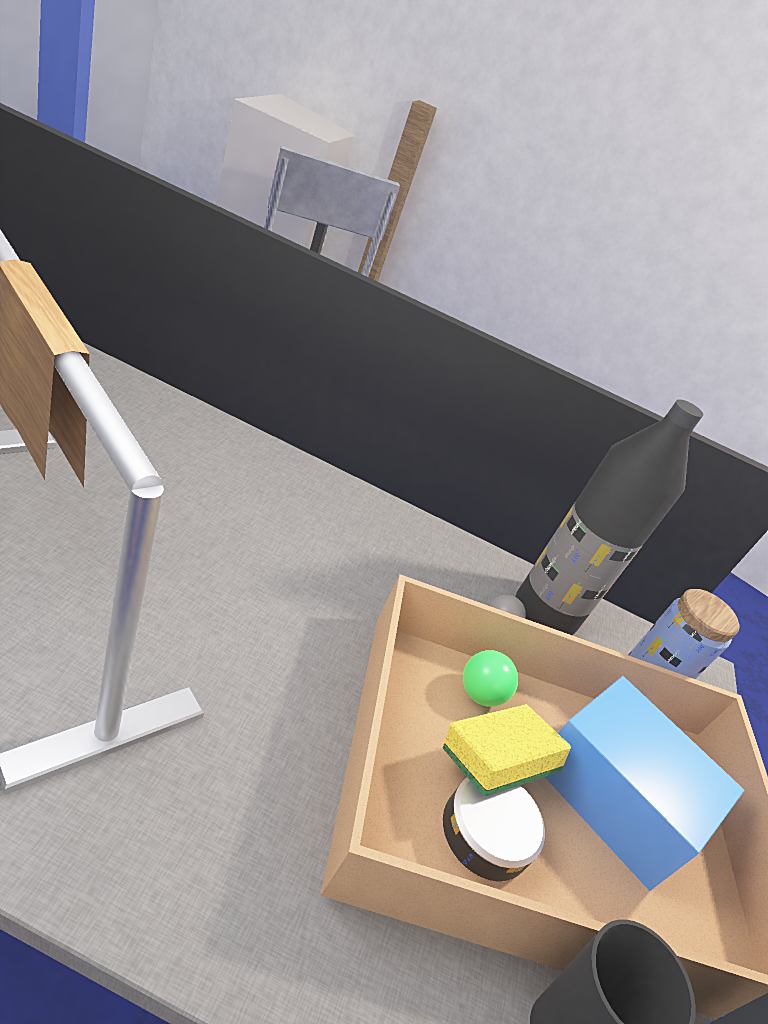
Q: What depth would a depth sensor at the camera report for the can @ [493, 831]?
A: approx. 59.9 cm
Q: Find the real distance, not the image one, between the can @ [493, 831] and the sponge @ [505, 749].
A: approx. 6.8 cm
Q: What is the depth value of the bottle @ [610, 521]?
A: approx. 76.2 cm
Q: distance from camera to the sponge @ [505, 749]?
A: approx. 62.9 cm
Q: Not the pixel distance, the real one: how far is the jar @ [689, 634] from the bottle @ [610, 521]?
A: approx. 14.3 cm
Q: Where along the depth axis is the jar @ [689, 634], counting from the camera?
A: approx. 74.9 cm
